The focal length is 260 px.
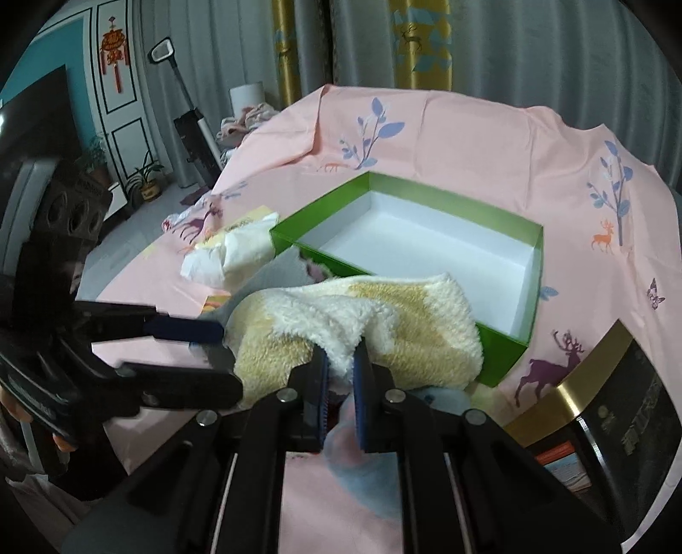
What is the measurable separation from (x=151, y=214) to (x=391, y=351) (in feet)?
7.073

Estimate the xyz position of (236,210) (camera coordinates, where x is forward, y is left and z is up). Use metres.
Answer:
(0.457, 0.201, 0.130)

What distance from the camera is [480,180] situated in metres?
0.446

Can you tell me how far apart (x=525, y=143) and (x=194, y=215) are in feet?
2.279

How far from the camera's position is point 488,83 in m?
0.603

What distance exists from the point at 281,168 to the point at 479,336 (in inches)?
23.10

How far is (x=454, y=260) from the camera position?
1.046 ft

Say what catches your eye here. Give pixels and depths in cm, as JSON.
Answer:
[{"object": "pink sheet", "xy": [469, 141], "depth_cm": 43.9}]

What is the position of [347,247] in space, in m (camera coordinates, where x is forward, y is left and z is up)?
(0.355, -0.006, 0.042)

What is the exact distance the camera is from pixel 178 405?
7.1cm

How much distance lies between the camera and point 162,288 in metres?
0.319

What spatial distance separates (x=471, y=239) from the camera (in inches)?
13.06

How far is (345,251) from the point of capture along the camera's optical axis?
34.8 centimetres

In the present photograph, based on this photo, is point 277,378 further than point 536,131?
No

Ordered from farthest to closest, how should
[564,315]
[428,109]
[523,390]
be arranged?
1. [428,109]
2. [564,315]
3. [523,390]

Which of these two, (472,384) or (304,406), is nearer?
(304,406)

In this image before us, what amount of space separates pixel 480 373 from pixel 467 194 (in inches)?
15.09

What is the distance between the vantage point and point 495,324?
0.241 metres
